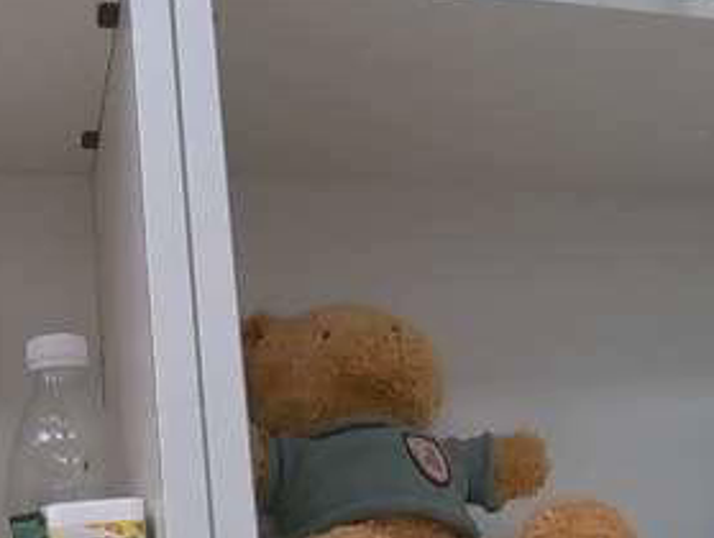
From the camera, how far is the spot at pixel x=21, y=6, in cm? 50.4cm
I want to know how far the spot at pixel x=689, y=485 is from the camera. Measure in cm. 76.4cm
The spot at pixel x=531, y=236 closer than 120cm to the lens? Yes
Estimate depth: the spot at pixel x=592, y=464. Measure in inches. 29.2in
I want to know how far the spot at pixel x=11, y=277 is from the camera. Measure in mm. 646mm
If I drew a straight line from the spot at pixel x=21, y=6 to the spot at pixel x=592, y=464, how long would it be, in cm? 49.6cm
